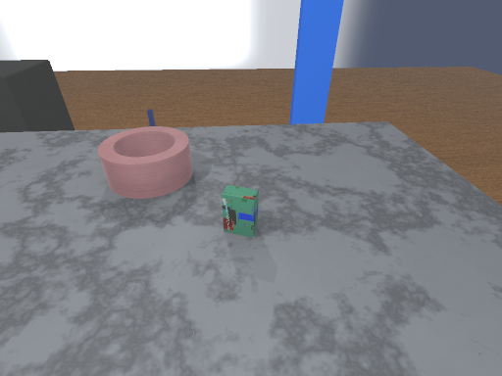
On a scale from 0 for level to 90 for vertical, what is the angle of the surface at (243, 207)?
90°
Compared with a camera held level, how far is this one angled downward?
35°
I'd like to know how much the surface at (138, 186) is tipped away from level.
90°
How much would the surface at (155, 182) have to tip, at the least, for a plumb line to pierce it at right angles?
90°
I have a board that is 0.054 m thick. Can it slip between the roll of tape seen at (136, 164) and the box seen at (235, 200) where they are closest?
yes
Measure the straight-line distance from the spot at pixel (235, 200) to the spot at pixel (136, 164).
0.130 m
